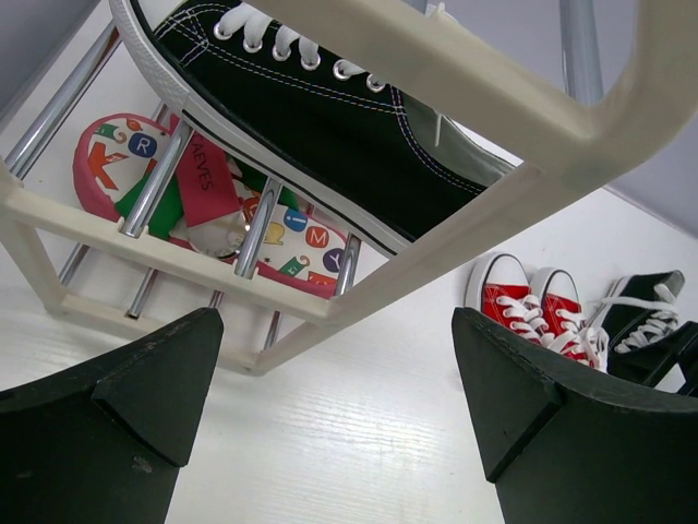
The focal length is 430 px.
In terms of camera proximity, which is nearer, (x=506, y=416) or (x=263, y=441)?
(x=506, y=416)

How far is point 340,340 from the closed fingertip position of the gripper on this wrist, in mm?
296

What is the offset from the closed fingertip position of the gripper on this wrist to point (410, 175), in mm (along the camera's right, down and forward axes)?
(36, -64, 69)

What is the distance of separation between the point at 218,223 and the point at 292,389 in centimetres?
17.3

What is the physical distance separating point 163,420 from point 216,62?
0.561 feet

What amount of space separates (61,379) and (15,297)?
1.046 feet

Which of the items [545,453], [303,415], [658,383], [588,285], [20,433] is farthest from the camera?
[588,285]

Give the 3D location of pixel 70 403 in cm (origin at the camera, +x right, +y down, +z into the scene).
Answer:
(-4.8, 2.3, 7.1)

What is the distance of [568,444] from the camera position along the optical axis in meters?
0.073

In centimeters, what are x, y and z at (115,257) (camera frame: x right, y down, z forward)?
(-20.6, -1.0, 36.8)

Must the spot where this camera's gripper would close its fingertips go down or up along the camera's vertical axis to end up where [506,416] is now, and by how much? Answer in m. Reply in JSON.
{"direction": "down", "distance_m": 0.019}

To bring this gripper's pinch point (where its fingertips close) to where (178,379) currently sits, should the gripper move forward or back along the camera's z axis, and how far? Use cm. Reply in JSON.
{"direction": "back", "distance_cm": 3.5}

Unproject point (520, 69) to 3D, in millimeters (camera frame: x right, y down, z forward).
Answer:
(36, -42, 90)

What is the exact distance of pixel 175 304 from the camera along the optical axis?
37.7 cm

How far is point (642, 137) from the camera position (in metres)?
0.088

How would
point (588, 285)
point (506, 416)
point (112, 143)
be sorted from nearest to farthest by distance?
point (506, 416), point (112, 143), point (588, 285)

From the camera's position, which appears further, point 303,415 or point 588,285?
point 588,285

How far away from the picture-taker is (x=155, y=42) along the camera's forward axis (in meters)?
0.207

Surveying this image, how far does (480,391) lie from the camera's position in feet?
0.400

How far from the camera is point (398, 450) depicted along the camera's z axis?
425 mm

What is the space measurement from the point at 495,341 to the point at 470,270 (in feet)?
1.506

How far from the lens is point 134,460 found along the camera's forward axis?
9.2 cm

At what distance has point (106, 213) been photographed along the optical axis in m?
0.324

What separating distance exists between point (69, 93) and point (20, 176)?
51 mm

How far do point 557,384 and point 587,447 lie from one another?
0.014 metres

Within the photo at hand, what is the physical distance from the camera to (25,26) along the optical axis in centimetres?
40.4
